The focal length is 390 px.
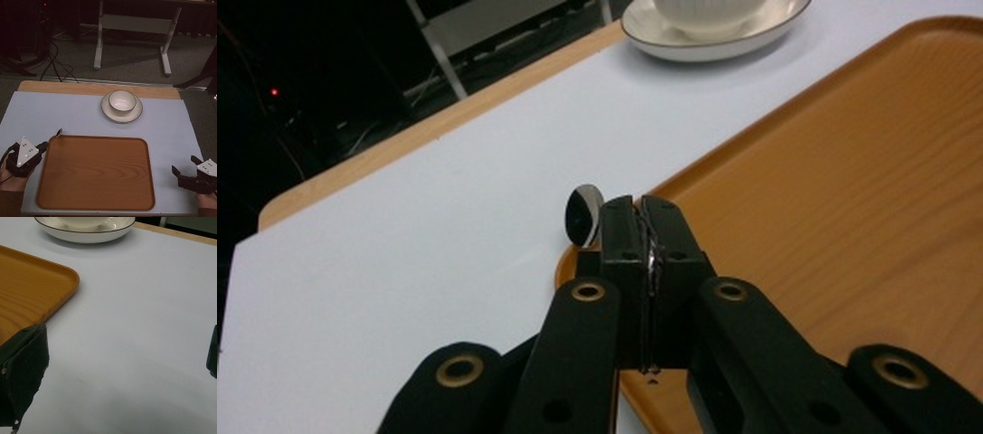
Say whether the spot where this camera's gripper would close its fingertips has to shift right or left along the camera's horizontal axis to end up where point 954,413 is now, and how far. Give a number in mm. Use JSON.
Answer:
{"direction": "right", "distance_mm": 35}

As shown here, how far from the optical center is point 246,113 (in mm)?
1050

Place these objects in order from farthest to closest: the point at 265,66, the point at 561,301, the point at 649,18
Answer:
1. the point at 265,66
2. the point at 649,18
3. the point at 561,301

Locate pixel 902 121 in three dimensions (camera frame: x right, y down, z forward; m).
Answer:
(0.203, -0.063, 0.258)

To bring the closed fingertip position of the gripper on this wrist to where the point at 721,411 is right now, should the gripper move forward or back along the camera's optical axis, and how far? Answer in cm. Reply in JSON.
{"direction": "back", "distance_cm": 4.4}

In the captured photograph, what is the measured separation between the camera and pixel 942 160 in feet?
0.759

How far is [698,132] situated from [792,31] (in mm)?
170

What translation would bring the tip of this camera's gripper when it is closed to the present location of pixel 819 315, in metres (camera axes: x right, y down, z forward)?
(0.097, 0.041, 0.076)

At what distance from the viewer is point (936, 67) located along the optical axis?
0.937ft

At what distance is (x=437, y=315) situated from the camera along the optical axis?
24.6 cm

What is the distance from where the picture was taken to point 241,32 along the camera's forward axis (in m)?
1.400

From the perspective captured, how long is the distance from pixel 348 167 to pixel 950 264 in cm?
52.3

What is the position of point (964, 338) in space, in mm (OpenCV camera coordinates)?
(158, 53, 168)

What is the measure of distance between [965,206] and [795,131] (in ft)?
0.342

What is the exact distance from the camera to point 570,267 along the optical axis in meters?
0.233

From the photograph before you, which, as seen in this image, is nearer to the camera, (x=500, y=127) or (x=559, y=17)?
(x=500, y=127)

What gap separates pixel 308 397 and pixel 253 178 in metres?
1.203

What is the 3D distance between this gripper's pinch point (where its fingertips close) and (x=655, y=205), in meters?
0.012

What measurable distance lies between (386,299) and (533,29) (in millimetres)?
2079

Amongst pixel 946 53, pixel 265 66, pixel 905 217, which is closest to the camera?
pixel 905 217

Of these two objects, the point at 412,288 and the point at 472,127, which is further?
the point at 472,127

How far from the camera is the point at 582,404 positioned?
50 millimetres

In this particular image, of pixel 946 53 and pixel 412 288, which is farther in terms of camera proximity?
pixel 946 53

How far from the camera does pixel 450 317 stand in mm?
242

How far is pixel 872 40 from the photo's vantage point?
0.334 m

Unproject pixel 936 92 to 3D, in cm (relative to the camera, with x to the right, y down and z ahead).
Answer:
(23.4, -8.5, 26.8)

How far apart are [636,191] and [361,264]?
0.708ft
